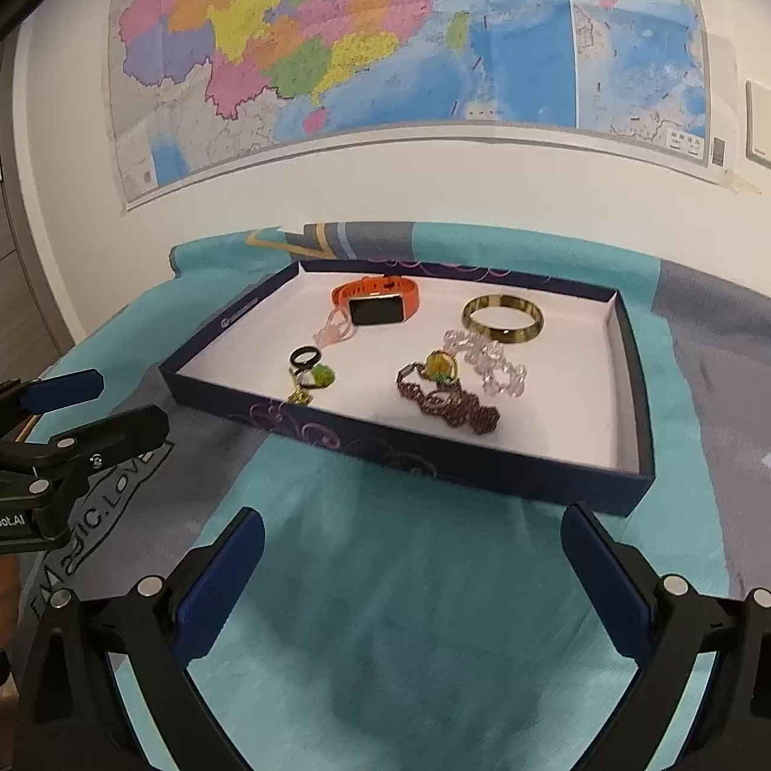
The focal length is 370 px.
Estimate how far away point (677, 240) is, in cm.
26.0
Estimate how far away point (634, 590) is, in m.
0.064
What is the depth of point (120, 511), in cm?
16.2
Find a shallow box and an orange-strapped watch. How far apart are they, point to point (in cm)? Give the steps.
Shallow box: pixel (569, 441), depth ≈ 18.1 cm
Orange-strapped watch: pixel (376, 298), depth ≈ 26.3 cm
Gap in the image plane ≈ 14.8 cm
Depth gap = 26.3 − 18.1 = 8.2 cm
Total distance = √(gap in the image plane² + depth gap²) = √(14.8² + 8.2²) = 16.9 cm
